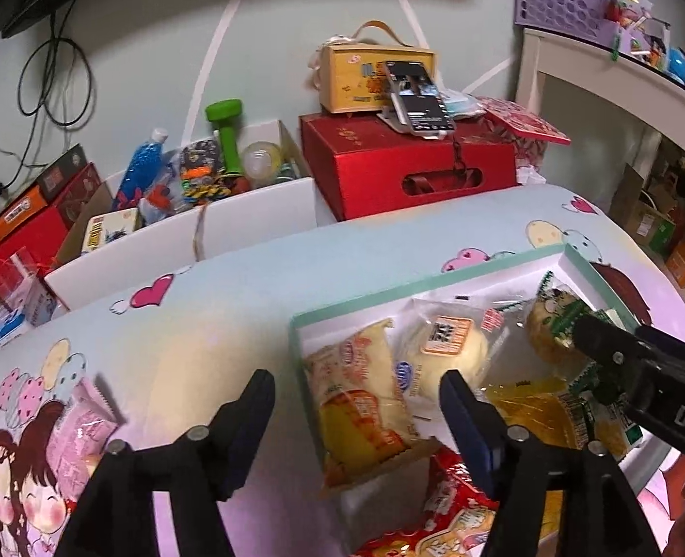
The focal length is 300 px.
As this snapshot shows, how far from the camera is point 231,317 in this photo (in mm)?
247

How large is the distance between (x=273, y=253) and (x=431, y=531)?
0.28 m

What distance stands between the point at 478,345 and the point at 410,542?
0.386 feet

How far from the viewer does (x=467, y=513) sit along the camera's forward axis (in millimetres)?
96

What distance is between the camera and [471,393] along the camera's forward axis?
89 mm

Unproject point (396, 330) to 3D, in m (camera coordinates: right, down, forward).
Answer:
(0.041, 0.040, 0.225)

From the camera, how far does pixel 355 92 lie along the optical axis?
0.46m

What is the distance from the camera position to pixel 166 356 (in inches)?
8.64

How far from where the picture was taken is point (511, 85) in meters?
0.59

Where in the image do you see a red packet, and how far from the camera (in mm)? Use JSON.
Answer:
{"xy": [433, 527], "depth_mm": 92}

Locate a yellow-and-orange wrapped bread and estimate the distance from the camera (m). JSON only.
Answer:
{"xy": [361, 401], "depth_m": 0.133}

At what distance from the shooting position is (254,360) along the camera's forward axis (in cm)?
21.7

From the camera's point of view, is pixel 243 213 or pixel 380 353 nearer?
pixel 380 353

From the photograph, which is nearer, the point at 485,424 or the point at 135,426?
the point at 485,424

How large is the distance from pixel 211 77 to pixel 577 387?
2.219 feet

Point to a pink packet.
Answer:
[82,430]

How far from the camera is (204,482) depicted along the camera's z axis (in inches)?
2.02

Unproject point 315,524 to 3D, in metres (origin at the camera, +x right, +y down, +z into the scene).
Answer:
(-0.018, 0.146, 0.133)

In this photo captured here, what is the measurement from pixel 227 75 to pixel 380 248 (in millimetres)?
468

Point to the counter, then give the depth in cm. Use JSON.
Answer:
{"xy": [259, 275], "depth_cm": 28.3}

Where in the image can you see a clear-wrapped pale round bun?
(448, 347)

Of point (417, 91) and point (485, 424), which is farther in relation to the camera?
point (417, 91)
